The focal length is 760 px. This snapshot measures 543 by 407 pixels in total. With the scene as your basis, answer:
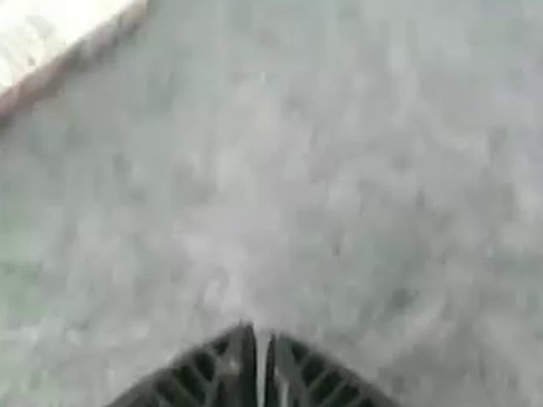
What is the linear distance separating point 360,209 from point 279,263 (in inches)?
1.05

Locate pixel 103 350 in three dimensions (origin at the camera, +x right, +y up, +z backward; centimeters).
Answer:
(-3.7, -3.2, -16.8)

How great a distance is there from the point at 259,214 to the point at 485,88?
80 mm

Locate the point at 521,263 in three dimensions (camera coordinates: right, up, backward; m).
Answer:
(0.070, -0.017, -0.207)

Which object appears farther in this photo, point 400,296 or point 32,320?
point 400,296

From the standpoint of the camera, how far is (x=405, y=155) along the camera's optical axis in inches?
7.99

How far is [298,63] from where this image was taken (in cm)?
19.9

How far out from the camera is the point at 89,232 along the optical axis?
0.17m

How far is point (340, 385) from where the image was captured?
11.4 cm

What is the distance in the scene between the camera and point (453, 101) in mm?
212

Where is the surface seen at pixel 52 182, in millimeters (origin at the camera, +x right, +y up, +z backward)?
(-49, 5, -173)

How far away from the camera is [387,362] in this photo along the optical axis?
0.19 metres

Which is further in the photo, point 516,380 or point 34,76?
point 516,380

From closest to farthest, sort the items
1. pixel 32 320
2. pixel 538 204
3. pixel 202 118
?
pixel 32 320, pixel 202 118, pixel 538 204

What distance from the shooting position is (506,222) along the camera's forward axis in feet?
0.68

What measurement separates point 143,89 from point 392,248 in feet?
0.24

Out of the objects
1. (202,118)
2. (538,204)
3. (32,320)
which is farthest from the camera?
(538,204)

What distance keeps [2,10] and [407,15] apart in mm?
108

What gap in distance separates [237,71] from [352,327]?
0.231ft

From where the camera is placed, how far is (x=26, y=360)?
16.3 cm

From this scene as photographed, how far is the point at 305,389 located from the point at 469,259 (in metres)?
0.10

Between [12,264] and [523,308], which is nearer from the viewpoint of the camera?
[12,264]

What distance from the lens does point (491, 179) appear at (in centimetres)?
21.0
